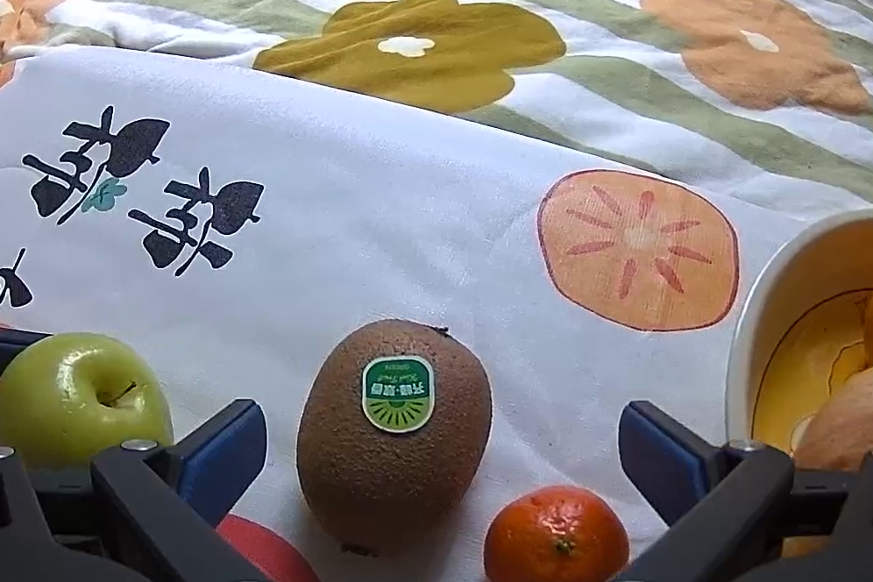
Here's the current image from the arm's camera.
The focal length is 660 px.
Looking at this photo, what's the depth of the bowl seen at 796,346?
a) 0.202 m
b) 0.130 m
a)
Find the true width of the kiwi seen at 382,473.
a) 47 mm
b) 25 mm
a)
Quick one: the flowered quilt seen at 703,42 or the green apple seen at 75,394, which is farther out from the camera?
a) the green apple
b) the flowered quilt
b)
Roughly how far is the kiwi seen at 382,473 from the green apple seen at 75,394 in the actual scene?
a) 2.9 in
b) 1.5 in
a)
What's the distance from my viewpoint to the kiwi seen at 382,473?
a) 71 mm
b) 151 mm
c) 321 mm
b)
